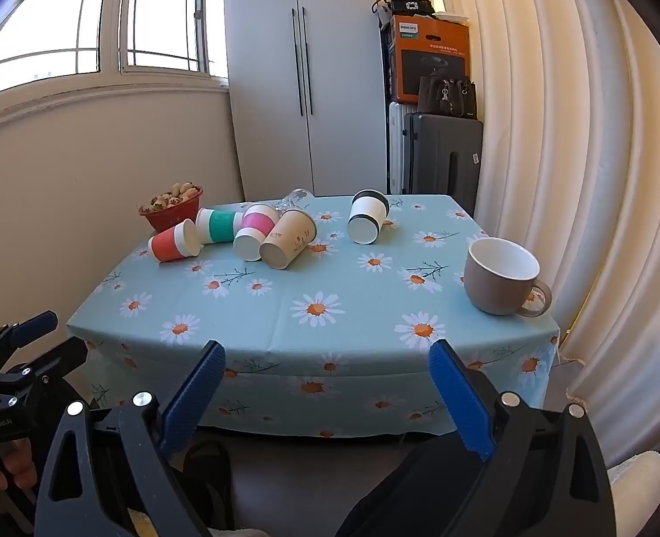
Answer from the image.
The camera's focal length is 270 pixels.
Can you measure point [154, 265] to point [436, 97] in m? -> 1.33 m.
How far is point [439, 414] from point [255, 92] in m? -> 1.86 m.
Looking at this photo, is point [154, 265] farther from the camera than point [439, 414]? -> Yep.
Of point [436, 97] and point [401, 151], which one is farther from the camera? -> Point [401, 151].
